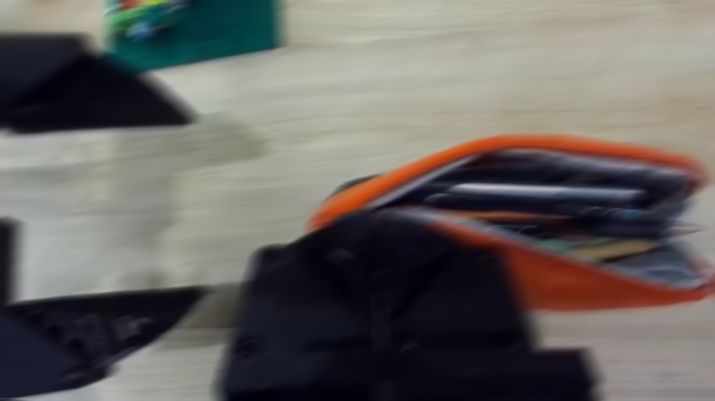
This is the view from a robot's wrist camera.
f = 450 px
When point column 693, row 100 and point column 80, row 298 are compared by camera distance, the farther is point column 693, row 100.
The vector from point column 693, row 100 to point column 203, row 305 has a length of 391 mm.
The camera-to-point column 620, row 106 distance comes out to 323 mm.
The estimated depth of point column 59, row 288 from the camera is 372 mm.
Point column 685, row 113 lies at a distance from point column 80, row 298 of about 397 mm.
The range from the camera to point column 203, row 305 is 347 mm.
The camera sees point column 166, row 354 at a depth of 344 mm.
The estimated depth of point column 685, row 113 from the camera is 314 mm.
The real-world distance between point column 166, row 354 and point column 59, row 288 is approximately 109 mm.
